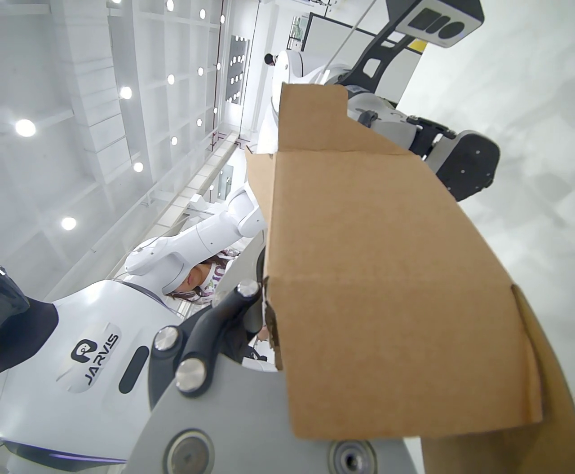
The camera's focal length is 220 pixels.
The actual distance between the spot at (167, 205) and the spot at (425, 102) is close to 6.18 m.
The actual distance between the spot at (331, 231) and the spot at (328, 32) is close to 1.59 m.
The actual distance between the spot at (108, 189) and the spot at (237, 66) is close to 4.58 m.
